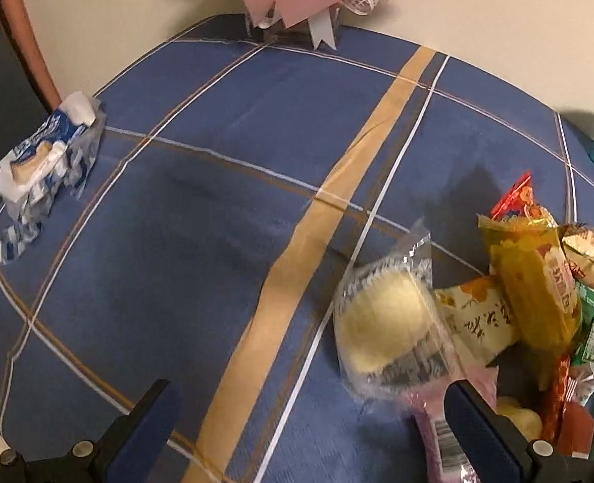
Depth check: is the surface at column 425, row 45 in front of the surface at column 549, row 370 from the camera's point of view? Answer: Nope
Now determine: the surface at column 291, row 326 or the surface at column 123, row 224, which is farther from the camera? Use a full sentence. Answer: Between the surface at column 291, row 326 and the surface at column 123, row 224, the one lying at greater depth is the surface at column 123, row 224.
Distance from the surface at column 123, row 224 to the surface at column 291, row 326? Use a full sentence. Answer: As the crow flies, the surface at column 291, row 326 to the surface at column 123, row 224 is 0.165 meters.
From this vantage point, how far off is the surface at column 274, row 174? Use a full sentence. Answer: Measured from the camera, the surface at column 274, row 174 is 0.249 meters away.
